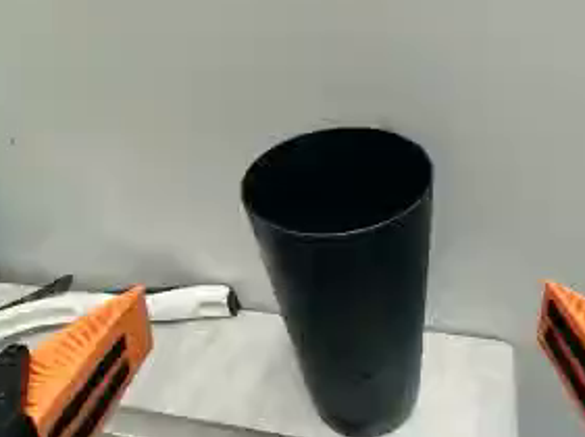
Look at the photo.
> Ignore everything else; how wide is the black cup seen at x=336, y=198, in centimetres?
About 7.2 centimetres, judging by the image.
